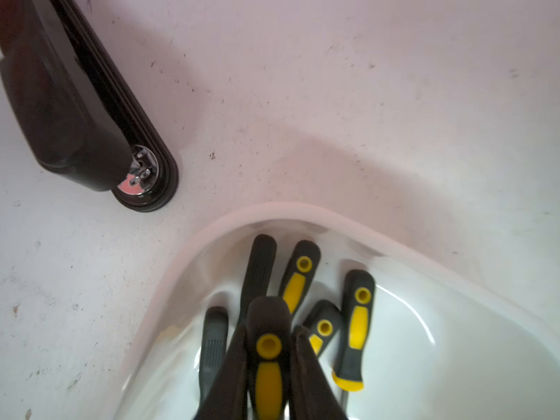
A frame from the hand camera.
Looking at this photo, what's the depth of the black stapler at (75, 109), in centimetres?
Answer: 8.9 cm.
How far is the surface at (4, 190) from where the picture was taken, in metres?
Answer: 0.147 m.
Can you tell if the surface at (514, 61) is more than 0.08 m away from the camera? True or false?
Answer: True.
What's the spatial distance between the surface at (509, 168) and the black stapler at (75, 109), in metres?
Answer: 0.236 m.
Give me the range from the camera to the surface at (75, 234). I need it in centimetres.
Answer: 14.7 cm.
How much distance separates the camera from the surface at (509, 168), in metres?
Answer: 0.155 m.
